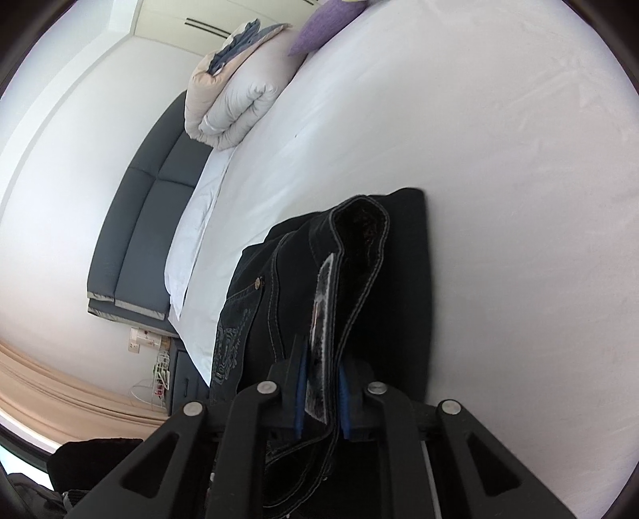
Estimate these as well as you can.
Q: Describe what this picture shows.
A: A black gripper holds a folded dark garment over a bed with a white sheet, with a dark headboard, folded bedding and a purple cushion in the background.
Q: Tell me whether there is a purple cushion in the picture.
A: Yes, there is.
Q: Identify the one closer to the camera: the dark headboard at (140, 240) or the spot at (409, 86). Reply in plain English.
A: The spot at (409, 86) is closest.
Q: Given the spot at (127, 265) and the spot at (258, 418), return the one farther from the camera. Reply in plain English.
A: The spot at (127, 265).
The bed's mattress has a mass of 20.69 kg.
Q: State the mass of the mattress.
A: 20.69 kg
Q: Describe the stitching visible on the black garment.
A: It has lighter, contrasting stitching running along its seams and edges.
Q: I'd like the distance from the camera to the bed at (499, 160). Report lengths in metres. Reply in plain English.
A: It's roughly 0.10 m from the lens.
